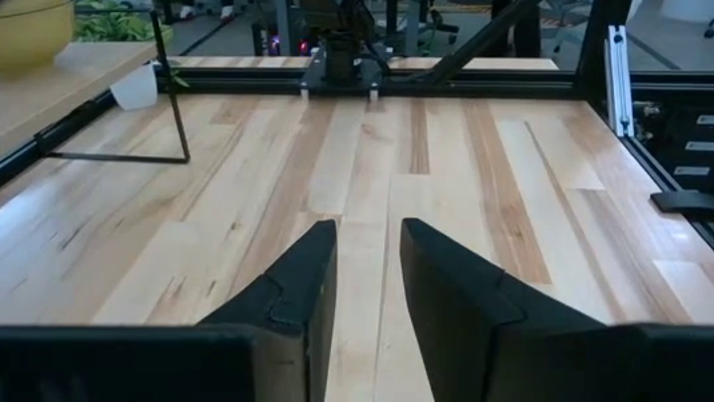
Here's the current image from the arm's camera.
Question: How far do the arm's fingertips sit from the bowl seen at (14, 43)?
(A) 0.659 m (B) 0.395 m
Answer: B

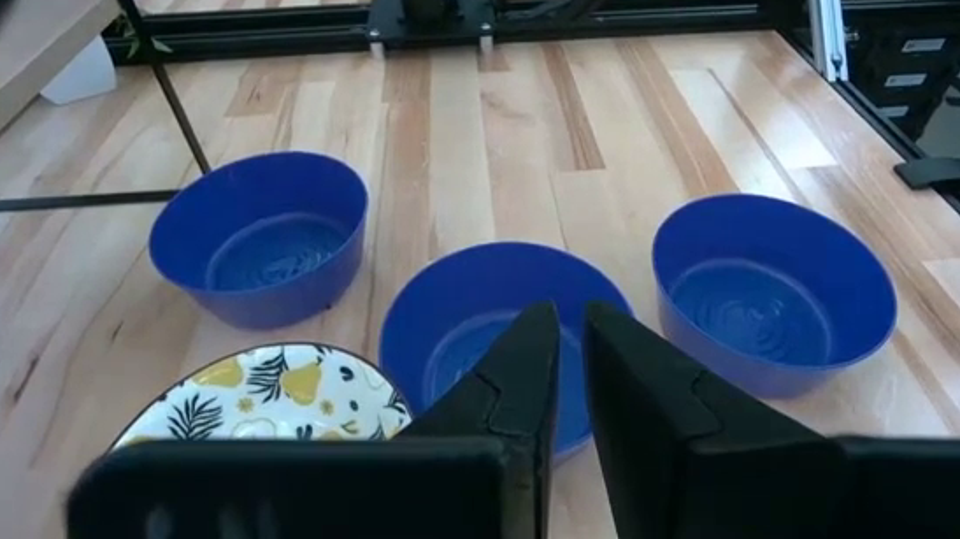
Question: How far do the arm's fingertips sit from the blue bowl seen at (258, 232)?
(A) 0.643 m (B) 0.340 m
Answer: B

